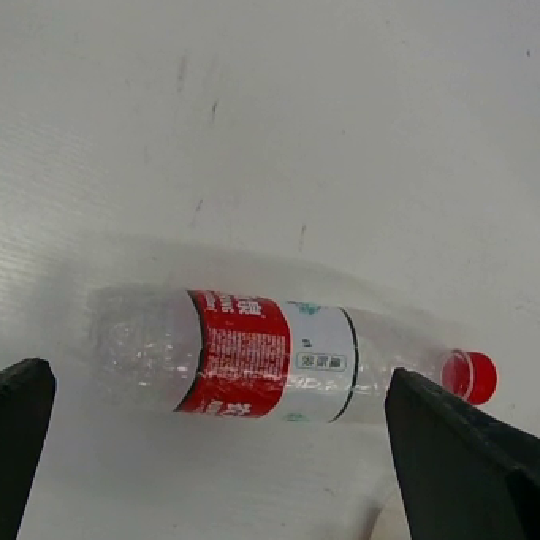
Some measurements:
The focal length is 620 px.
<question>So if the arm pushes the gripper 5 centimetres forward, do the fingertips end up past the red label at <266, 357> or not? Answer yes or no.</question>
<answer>no</answer>
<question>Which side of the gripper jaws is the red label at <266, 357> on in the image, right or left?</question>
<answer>right</answer>
